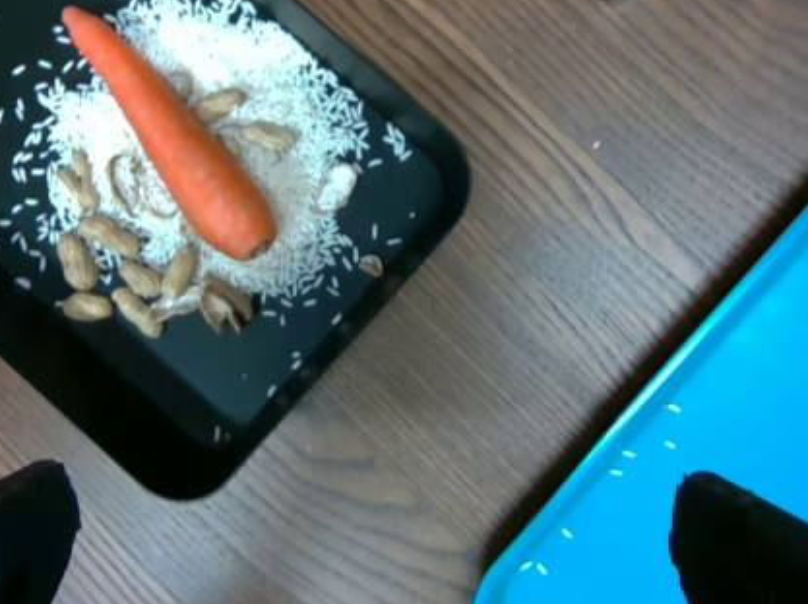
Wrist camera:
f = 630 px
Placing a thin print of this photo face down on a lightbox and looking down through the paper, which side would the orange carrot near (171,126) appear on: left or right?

right

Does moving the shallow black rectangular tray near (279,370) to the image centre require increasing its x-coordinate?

yes

